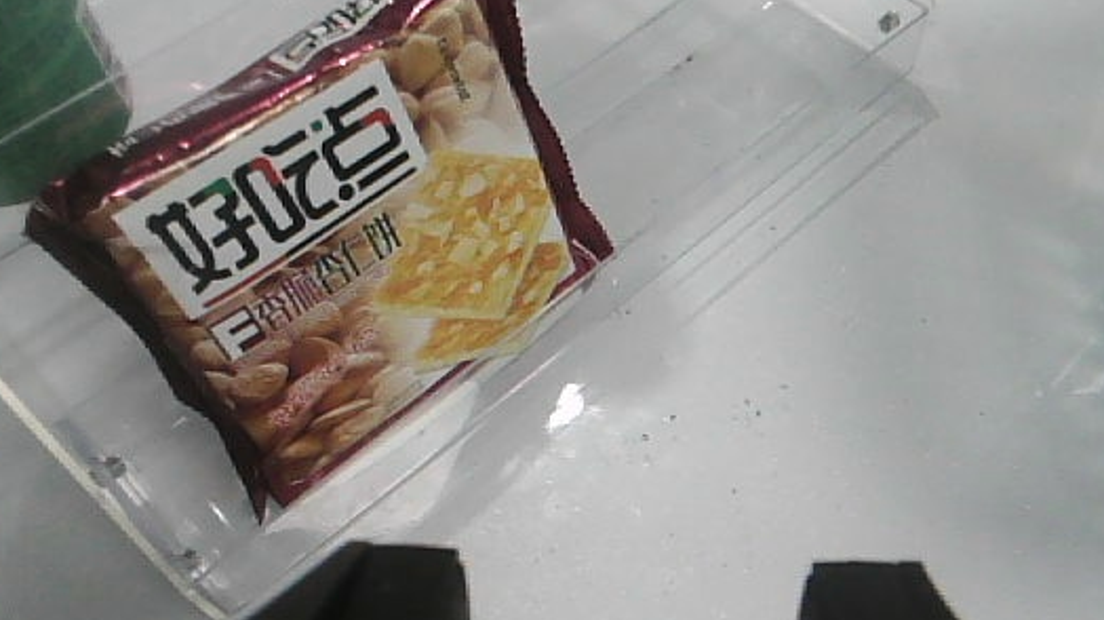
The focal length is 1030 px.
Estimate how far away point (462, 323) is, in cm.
33.9
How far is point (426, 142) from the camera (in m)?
0.298
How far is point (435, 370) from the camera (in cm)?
34.0
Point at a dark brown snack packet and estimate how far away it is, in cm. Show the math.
Position in the image: (359, 222)
Edges: (154, 353), (540, 107)
Apparent span = √((540 - 154)² + (353 - 107)²) = 458 px
Physical span ≈ 13.5 cm
Depth = focal length · physical span / apparent span = 1030 · 13.5 / 458 = 30.4 cm
